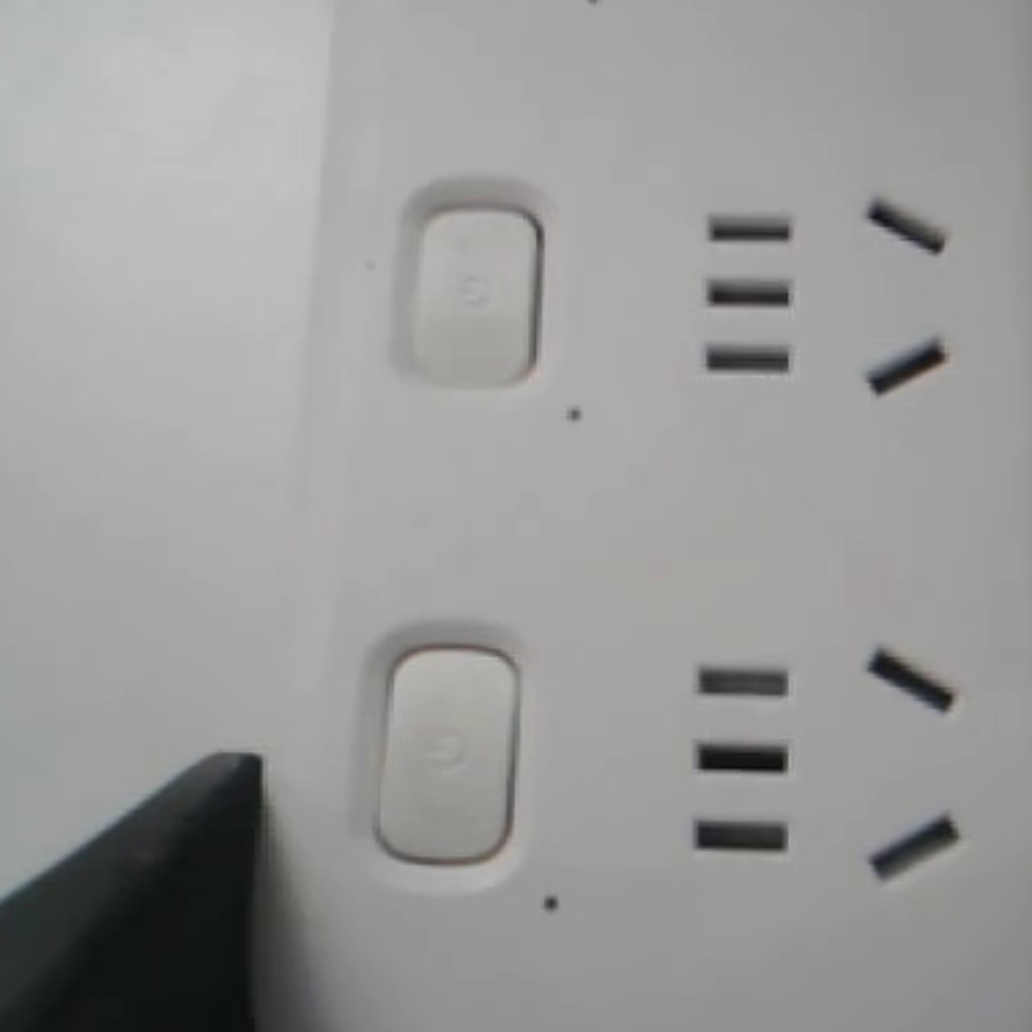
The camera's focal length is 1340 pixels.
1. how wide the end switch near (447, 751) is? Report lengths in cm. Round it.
Probably around 1 cm.
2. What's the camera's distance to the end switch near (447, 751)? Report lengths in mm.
Approximately 102 mm.
